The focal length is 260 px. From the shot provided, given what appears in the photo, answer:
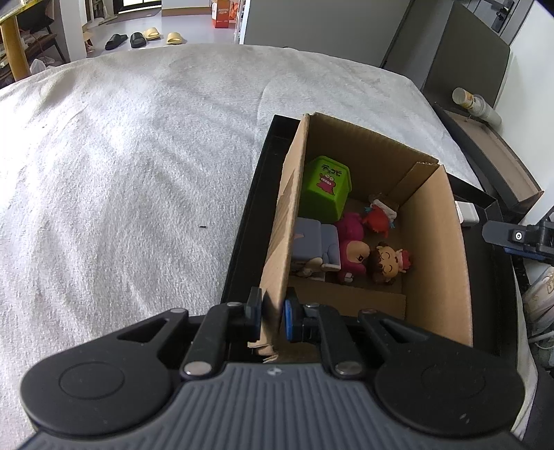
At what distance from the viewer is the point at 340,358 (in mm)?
62

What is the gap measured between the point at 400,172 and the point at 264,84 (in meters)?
0.305

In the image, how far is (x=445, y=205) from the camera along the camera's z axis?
0.669ft

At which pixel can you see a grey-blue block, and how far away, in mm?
(315,242), 210 mm

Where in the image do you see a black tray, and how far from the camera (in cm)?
(242, 225), 22.8 cm

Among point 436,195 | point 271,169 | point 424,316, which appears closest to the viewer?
point 424,316

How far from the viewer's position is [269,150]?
303 millimetres

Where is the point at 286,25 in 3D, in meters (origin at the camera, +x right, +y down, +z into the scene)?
(0.072, -1.177, 1.125)

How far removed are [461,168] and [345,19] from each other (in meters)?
1.304

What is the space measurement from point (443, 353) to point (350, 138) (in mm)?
211

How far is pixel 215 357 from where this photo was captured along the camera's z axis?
63 millimetres

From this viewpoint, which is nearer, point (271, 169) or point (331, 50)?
point (271, 169)

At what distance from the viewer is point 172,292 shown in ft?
0.696

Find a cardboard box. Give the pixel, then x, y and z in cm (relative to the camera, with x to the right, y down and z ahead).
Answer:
(436, 242), at (15.4, 1.0, 20.9)

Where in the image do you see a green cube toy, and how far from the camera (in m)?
[325, 188], 0.225 m

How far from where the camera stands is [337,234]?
220 mm

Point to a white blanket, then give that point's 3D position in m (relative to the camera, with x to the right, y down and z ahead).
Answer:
[138,155], at (-0.169, -0.095, 0.282)

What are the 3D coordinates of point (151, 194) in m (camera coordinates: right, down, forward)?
(-0.133, -0.040, 0.257)

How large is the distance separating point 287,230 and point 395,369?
0.378 ft

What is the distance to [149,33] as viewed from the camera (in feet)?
4.324

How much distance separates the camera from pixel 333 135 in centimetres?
22.4
